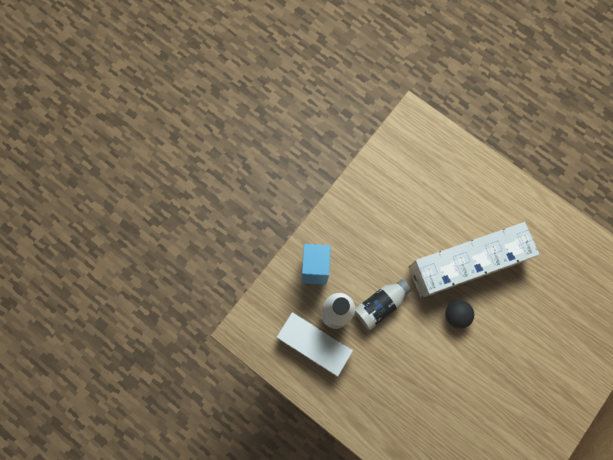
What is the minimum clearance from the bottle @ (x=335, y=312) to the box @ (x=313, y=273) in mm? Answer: 35 mm.
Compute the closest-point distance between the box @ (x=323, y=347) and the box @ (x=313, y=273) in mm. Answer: 66 mm.
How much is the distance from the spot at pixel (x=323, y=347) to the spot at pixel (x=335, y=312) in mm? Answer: 138 mm.
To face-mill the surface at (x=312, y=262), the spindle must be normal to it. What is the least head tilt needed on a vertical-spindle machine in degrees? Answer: 0 deg.
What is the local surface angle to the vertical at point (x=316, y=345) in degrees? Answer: 90 deg.
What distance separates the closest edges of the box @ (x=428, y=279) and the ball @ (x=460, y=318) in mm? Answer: 28 mm.
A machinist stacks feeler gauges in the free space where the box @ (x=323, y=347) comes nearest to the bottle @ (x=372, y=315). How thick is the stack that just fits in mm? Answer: 54 mm.
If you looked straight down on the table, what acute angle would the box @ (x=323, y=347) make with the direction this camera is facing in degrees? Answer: 61 deg.
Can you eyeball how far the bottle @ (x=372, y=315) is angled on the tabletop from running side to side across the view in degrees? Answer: 37 deg.
